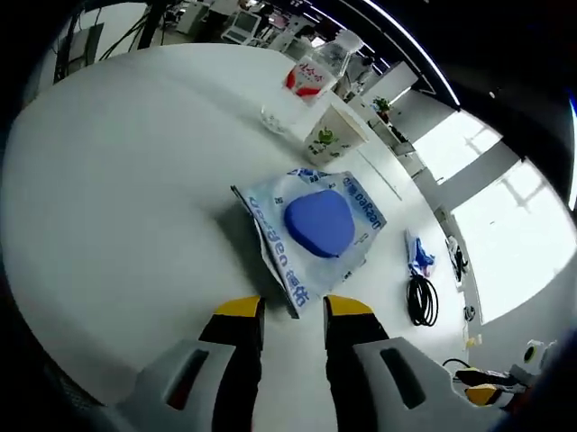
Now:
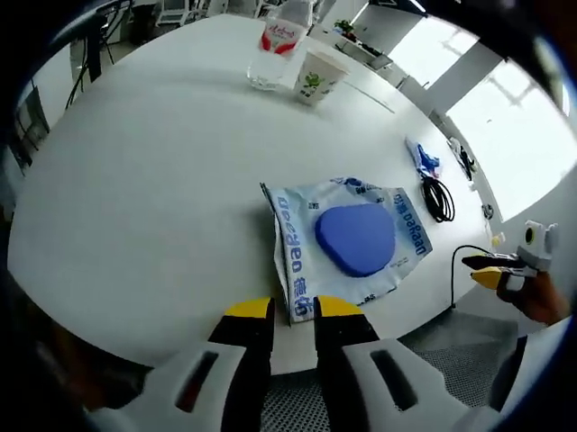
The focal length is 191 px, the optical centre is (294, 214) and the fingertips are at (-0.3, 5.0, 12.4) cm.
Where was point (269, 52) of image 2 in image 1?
[290, 91]
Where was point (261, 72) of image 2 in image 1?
[276, 111]
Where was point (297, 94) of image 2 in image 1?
[304, 149]
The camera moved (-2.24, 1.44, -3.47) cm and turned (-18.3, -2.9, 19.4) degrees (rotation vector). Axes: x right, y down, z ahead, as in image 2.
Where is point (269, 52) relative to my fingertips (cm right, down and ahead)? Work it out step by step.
Match in image 1: (290, 91)
Lens distortion: too large to triangulate
Estimated depth ≈ 17.8 cm
Right of the camera ≈ -3.3 cm
Down from the camera ≈ -21.0 cm
Offset = (right, down, depth) - fingertips = (-3.3, -21.0, 17.8) - (-0.3, 5.0, 12.4) = (-3.0, -26.0, 5.4) cm
If I closed now, would that point be between the fingertips? no
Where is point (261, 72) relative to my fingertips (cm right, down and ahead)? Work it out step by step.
Match in image 1: (276, 111)
Lens distortion: too large to triangulate
Estimated depth ≈ 20.8 cm
Right of the camera ≈ -4.5 cm
Down from the camera ≈ -19.8 cm
Offset = (right, down, depth) - fingertips = (-4.5, -19.8, 20.8) - (-0.3, 5.0, 12.4) = (-4.2, -24.8, 8.4) cm
If I closed now, would that point be between the fingertips? no
